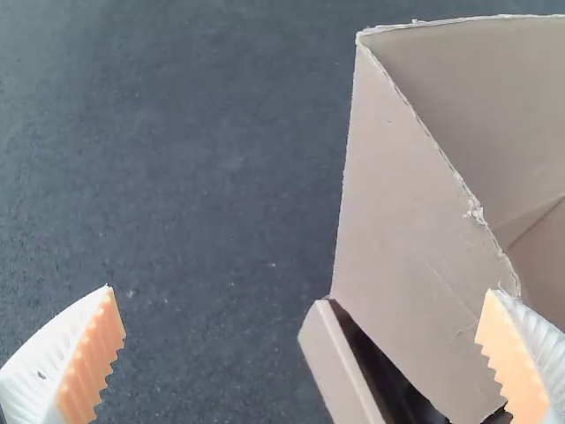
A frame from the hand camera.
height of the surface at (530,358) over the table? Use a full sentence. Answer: The surface at (530,358) is 20.4 centimeters above the table.
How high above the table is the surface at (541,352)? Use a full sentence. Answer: Measured up from the table, the surface at (541,352) is at 20.3 centimeters.
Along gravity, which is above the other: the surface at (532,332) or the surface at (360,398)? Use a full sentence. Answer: Of the surface at (532,332) and the surface at (360,398), the surface at (532,332) is higher.
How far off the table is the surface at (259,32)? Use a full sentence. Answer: The surface at (259,32) is 0.0 centimeters above the table.
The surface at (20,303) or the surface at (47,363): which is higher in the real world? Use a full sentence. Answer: The one that's higher is the surface at (47,363).
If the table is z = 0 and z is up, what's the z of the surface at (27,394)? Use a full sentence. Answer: The surface at (27,394) is 20.0 centimeters above the table.
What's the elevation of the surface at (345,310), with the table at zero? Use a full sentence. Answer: Measured up from the table, the surface at (345,310) is at 8.7 centimeters.
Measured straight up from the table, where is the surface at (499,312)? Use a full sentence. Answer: The surface at (499,312) is 18.9 centimeters above the table.
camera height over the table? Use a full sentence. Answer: The lens's height over the table is 29.5 centimeters.
